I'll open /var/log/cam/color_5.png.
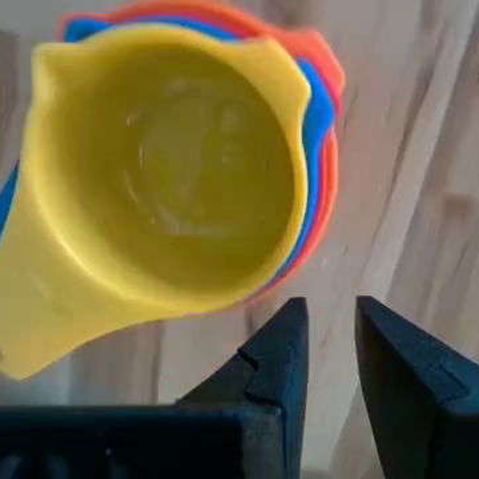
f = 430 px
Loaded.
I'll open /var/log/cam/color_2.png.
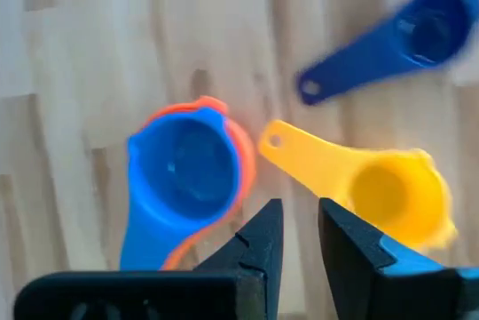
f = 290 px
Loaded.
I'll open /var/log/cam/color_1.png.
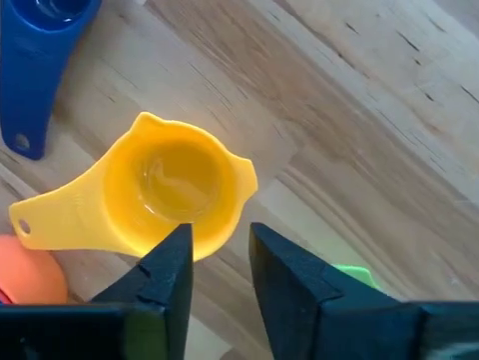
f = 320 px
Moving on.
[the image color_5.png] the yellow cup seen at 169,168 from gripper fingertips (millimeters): 70
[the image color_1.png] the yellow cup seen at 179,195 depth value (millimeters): 197
